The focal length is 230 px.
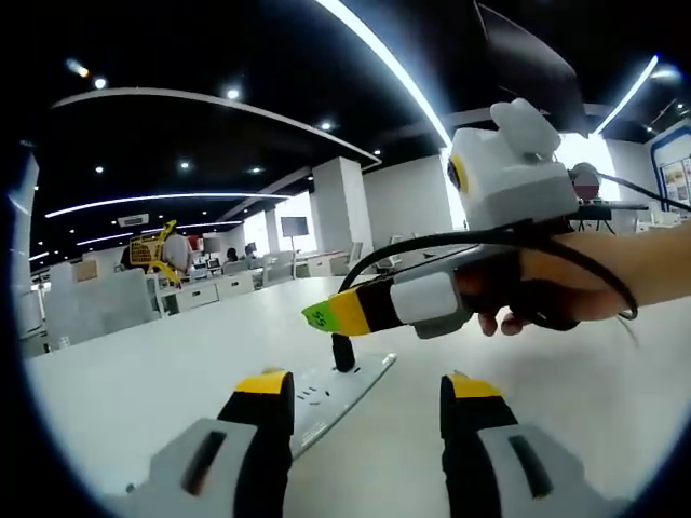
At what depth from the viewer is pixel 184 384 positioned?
15.6 centimetres

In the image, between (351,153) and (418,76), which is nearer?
(418,76)

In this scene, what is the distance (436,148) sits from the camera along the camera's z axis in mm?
4202

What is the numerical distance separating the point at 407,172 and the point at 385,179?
568mm

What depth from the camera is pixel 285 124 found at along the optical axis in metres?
2.77

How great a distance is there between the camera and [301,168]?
4.57 metres

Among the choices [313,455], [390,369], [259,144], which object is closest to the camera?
[313,455]

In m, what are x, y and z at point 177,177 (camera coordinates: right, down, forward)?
(-3.555, -1.701, 3.049)

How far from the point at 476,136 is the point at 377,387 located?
0.18 m

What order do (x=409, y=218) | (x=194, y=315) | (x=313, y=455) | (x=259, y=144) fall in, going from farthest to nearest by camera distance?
(x=409, y=218) > (x=259, y=144) > (x=194, y=315) > (x=313, y=455)

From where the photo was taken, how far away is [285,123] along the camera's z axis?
2.73 m

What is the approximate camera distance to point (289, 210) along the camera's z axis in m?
5.97

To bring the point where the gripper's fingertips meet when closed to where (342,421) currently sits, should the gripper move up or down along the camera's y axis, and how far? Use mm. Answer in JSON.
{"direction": "down", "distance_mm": 50}

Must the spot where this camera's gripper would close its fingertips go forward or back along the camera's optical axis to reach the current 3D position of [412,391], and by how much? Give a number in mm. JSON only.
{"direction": "forward", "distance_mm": 20}

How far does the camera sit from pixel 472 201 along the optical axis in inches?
4.45

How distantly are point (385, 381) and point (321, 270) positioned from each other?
2.86 m

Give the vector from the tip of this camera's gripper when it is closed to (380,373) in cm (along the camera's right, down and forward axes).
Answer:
(1.8, 3.9, 5.0)

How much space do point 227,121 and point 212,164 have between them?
1.33m

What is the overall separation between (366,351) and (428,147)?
16.041ft

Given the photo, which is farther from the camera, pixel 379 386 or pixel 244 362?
pixel 244 362

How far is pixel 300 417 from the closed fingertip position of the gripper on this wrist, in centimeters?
6.5

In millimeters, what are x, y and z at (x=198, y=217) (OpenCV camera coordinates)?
(-4659, -1375, 5127)

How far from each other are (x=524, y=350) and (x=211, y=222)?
23.767 feet

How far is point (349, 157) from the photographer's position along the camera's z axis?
433.9cm

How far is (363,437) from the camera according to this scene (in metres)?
0.11

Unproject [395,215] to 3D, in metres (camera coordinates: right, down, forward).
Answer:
(0.752, -1.148, 5.050)
